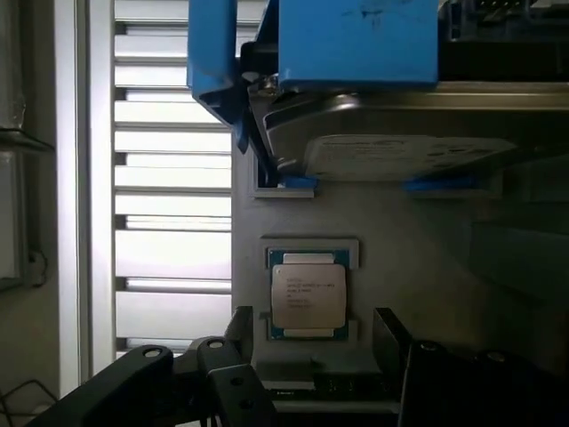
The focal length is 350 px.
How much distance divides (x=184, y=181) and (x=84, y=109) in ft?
0.261

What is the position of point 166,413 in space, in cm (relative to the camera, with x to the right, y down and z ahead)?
(-3.2, 5.4, 9.5)

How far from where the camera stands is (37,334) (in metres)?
1.080

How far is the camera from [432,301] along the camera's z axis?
21.2 centimetres

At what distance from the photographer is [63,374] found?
0.735 ft

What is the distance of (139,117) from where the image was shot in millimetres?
218

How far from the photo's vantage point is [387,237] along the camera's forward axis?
8.31 inches

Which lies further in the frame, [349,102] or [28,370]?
[28,370]

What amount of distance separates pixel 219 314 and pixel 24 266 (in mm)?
1037

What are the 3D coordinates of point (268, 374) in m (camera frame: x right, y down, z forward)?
(-0.009, 0.091, 0.203)

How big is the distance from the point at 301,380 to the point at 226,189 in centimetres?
12.1

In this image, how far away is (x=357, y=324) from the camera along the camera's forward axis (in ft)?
0.703

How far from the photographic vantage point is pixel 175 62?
217 mm

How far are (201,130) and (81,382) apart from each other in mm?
181

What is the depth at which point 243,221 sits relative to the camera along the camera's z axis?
213mm

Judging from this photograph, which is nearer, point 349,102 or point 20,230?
point 349,102

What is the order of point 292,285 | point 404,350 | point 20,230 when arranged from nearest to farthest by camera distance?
point 404,350 < point 292,285 < point 20,230

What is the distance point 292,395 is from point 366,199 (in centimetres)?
11.9

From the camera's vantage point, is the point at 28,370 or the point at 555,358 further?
the point at 28,370

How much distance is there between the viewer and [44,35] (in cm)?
100.4

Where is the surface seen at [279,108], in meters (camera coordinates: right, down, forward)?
(-0.001, -0.024, 0.077)

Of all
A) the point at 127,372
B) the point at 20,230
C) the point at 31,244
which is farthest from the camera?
the point at 31,244

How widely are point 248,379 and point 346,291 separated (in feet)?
0.412
